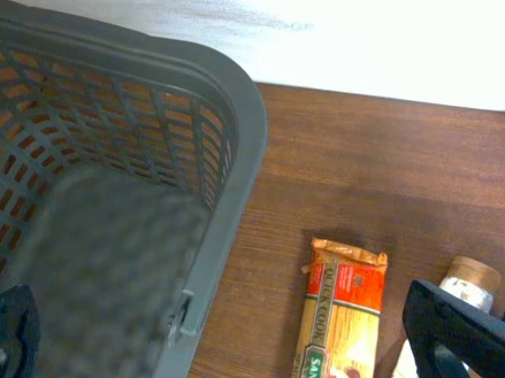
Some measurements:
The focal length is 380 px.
[INFO] required lateral move for the grey basket at pixel <59, 131>: Left
[INFO] gripper advance to level with the grey basket at pixel <59, 131>: 34 cm
